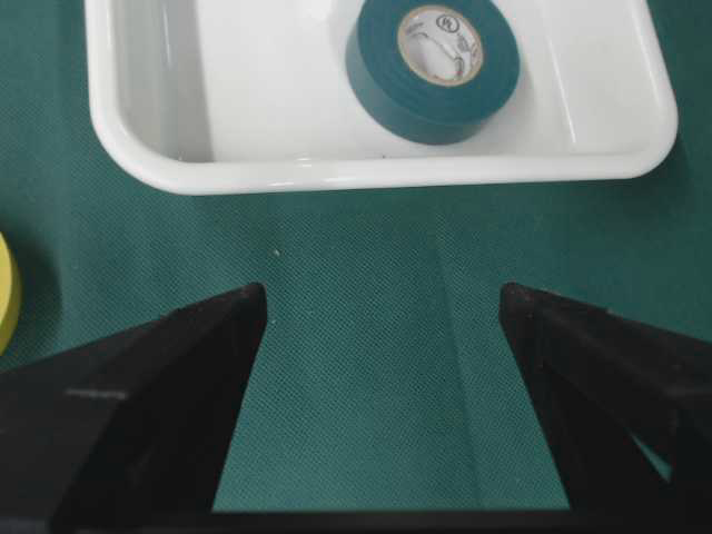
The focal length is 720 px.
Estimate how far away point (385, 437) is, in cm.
26.7
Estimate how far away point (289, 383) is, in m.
0.26
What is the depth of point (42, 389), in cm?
8.9
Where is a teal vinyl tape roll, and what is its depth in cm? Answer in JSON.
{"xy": [434, 66], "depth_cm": 31.5}
